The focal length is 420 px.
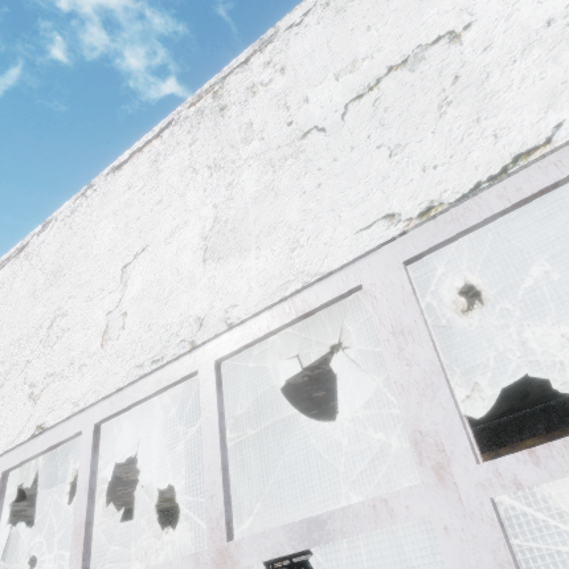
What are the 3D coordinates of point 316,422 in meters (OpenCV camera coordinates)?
(1.00, 3.98, 12.29)

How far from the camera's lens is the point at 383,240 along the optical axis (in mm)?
2334

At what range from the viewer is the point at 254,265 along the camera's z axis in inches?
116

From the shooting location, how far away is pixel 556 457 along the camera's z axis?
1.51 metres

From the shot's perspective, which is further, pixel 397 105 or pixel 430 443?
pixel 397 105

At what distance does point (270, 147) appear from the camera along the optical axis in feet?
10.9

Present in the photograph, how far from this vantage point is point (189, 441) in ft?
37.6

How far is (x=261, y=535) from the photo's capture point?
223cm

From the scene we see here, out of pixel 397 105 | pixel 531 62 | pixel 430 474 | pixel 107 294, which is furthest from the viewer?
pixel 107 294

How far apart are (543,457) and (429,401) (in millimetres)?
504

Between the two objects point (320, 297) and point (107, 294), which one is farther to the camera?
point (107, 294)

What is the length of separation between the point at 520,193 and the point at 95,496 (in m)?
3.44

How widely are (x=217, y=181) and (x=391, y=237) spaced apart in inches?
71.6

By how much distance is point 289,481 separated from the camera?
787 inches

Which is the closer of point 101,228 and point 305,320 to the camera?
point 305,320

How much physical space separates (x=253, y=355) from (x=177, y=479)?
9.61 m

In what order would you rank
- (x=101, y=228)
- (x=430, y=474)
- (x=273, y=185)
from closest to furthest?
(x=430, y=474) < (x=273, y=185) < (x=101, y=228)

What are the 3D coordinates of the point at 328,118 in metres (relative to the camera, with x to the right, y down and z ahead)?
(0.33, -1.20, 3.00)

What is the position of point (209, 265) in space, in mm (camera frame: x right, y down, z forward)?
(-537, -147, 3257)

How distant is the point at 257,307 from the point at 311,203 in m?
0.78

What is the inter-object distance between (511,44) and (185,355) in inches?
112

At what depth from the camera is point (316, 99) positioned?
125 inches

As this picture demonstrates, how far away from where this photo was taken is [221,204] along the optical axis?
345cm
